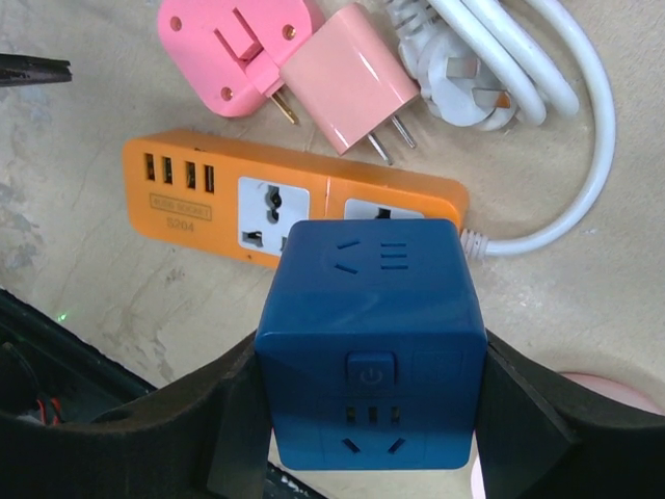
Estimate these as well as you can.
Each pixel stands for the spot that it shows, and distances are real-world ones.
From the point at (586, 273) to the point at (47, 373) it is 359 mm.
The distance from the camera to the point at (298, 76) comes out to 181 mm.
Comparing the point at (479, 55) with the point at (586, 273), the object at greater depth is the point at (586, 273).
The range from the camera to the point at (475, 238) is 201 mm.
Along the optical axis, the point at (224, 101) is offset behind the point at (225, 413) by 124 mm.
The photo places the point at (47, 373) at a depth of 342 mm.
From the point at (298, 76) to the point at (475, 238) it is 103 mm.
